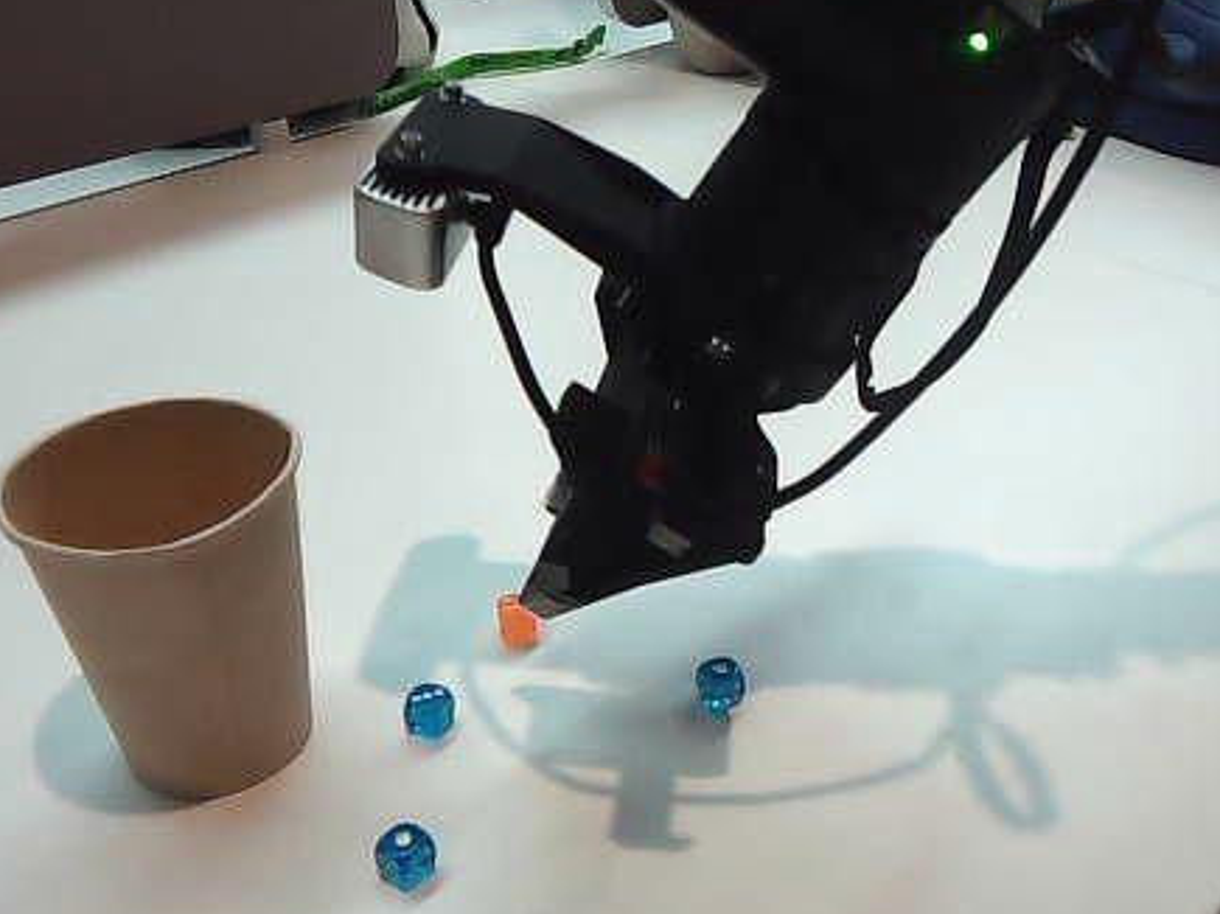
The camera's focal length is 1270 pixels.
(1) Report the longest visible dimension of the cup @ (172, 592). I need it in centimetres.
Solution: End to end, the cup @ (172, 592) spans about 11 centimetres.
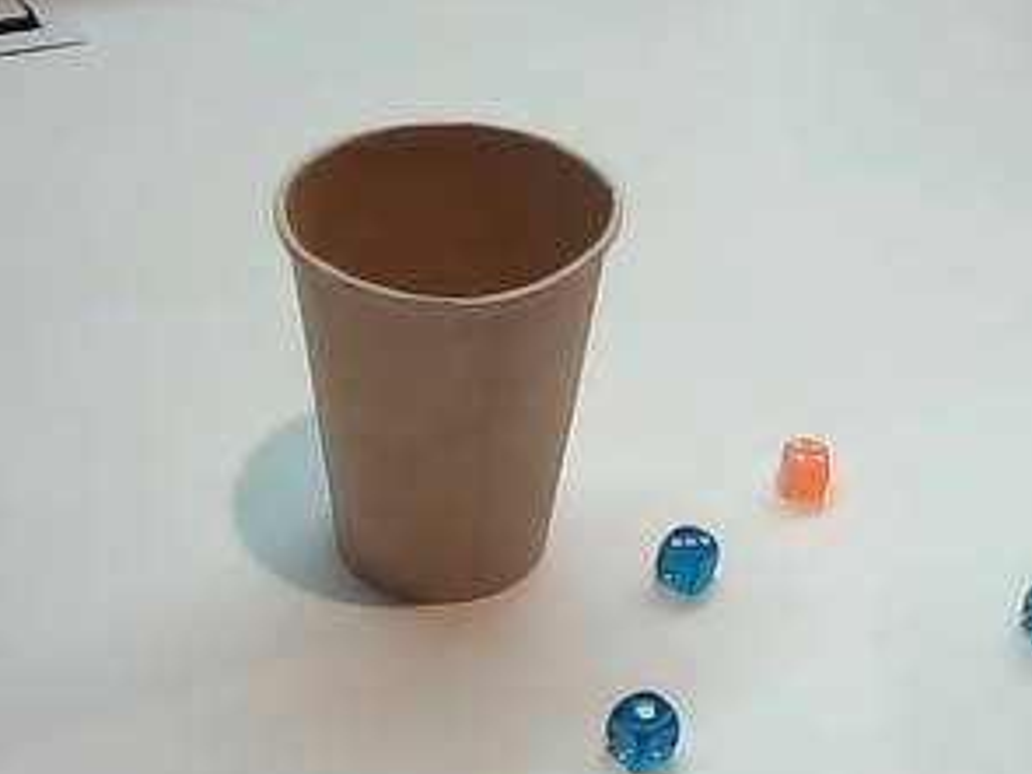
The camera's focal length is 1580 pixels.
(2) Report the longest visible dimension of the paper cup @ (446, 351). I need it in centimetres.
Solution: End to end, the paper cup @ (446, 351) spans about 11 centimetres.
